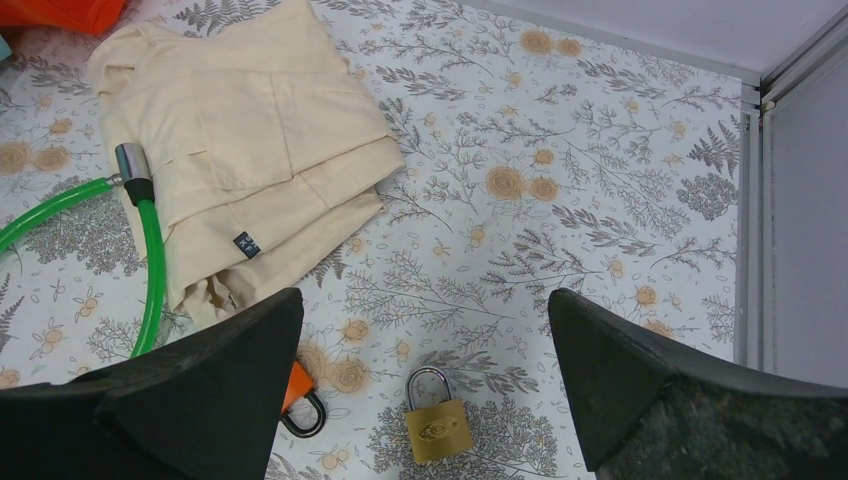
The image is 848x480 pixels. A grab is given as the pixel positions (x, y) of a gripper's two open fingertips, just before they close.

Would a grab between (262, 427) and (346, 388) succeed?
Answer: Yes

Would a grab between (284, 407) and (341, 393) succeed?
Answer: Yes

